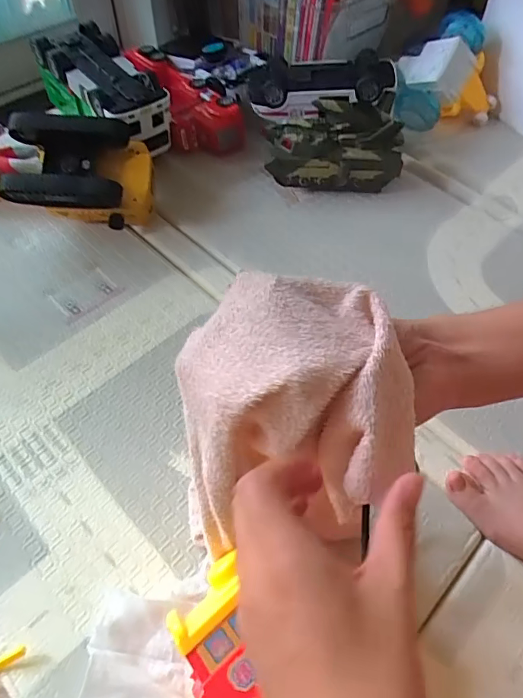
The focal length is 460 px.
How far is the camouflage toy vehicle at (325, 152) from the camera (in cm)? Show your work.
Opposite edges: (264, 134), (403, 139)
True size ≈ 20.4 cm
Apparent size = √((403 − 264)² + (139 − 134)²) = 139 px
Depth = focal length × true size / apparent size = 460 × 20.4 / 139 = 67.5 cm
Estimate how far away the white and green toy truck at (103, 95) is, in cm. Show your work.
Opposite edges: (38, 36), (164, 152)
True size ≈ 24.7 cm
Apparent size = √((164 − 38)² + (152 − 36)²) = 171 px
Depth = focal length × true size / apparent size = 460 × 24.7 / 171 = 66.4 cm
